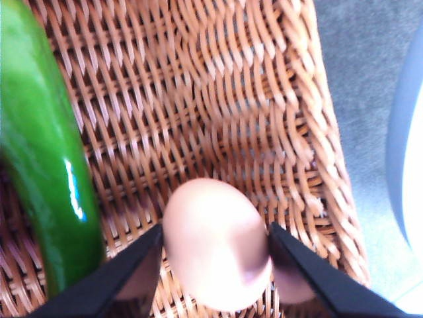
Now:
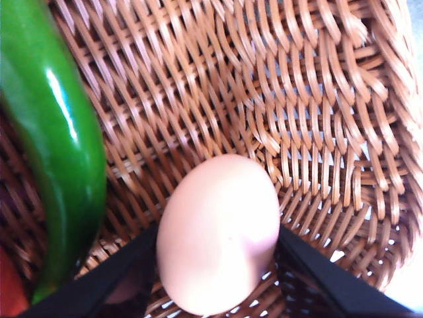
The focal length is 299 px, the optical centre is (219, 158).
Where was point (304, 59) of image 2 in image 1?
[277, 216]
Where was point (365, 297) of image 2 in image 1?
on the gripper
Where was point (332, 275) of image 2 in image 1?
on the gripper
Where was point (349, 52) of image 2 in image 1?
[310, 220]
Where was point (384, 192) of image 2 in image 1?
out of view
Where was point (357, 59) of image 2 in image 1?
[316, 224]
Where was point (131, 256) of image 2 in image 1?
on the gripper
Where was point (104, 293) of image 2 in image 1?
on the gripper
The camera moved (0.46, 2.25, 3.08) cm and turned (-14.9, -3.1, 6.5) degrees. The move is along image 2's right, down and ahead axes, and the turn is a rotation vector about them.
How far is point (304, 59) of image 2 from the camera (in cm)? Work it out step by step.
In image 1: (277, 216)
Lens distortion: small
Without the rotation = (277, 216) rotated by (14.9, 3.1, -6.5) degrees = (295, 130)
Parallax in y = 130 − 59 = 71 px
Pixels from centre = 130 − 158 = -28 px
Depth = (focal length × move down − pixels from centre × move ahead) ÷ parallax = (299 × 2.25 − (-28) × 3.08) ÷ 71 = (672.75 − (-86.24)) ÷ 71 = 758.99 ÷ 71 = 10.7 cm
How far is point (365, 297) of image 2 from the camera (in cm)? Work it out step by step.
In image 1: it moves with the camera, so can't triangulate
Depth ≈ 7.3 cm
